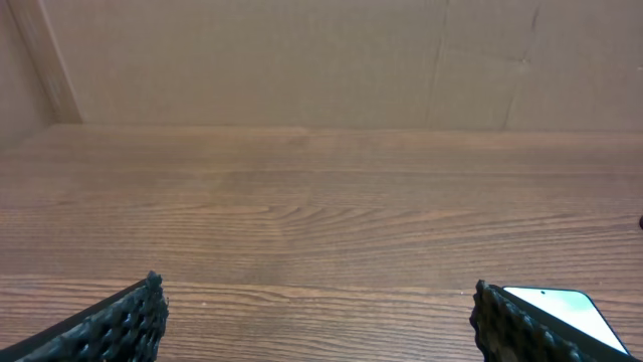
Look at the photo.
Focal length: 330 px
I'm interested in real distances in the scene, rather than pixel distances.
**Distance of the spot at pixel <135, 160> relative to the spot at pixel <270, 93>? Reply in plain English.**
The distance is about 25.3 centimeters.

**Give the depth of the spot at pixel <135, 160> relative to the camera. Reply in plain English.**
About 51.5 centimeters.

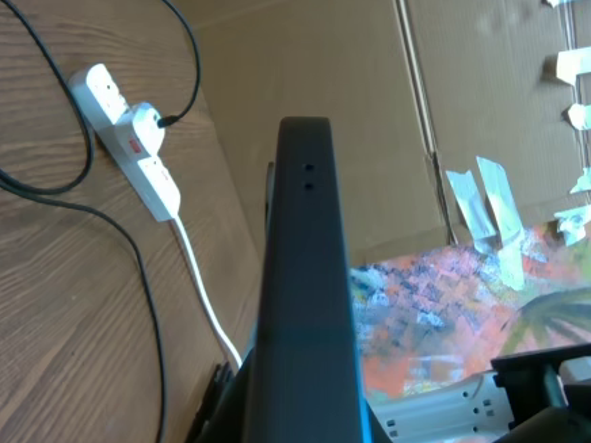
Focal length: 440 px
**Distance of the spot at pixel <571, 310> relative to the spot at pixel <148, 174>? Reply in plain English.**
The distance is about 101.7 centimeters.

**Give the depth of the spot at pixel <479, 95> relative to the camera. Reply in plain English.**
About 90.1 centimeters.

